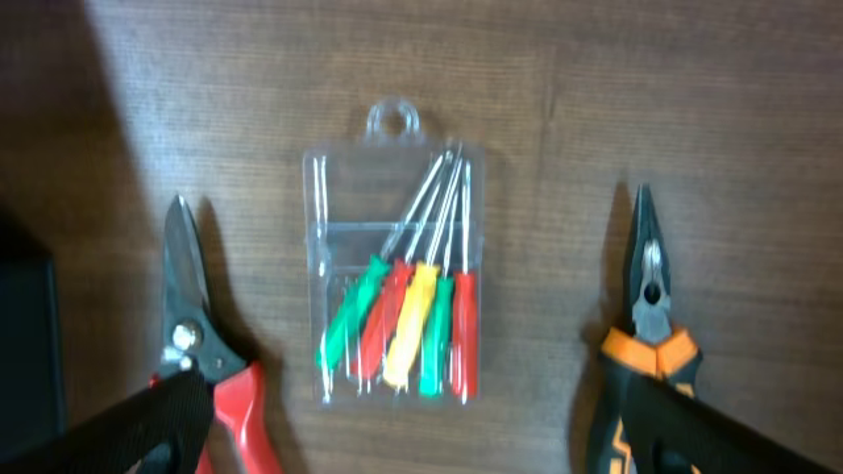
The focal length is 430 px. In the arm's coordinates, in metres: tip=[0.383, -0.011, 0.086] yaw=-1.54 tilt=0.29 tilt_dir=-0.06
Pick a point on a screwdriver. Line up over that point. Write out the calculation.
Screwdriver: pixel (423, 287)
Going straight down, the gripper lands at: (412, 291)
Gap right in the picture ≈ 0.004 m
Gap up in the picture ≈ 0.002 m
Picture right, in the arm's axes = (cos(yaw), sin(yaw)) = (cos(-1.54), sin(-1.54)) = (0.031, -1.000)
Picture up, in the arm's axes = (-sin(yaw), cos(yaw)) = (1.000, 0.031)
Move = gap right × picture right + gap up × picture up = 0.004 × (0.031, -1.000) + 0.002 × (1.000, 0.031) = (0.002, -0.004) m
Target = tip + move = (0.383, -0.011) + (0.002, -0.004) = (0.385, -0.015) m
Length of the move = √(0.002² + (-0.004)²) = 0.004 m
Lined up before the move (within 0.02 m)? 0.004 < 0.02, so yes
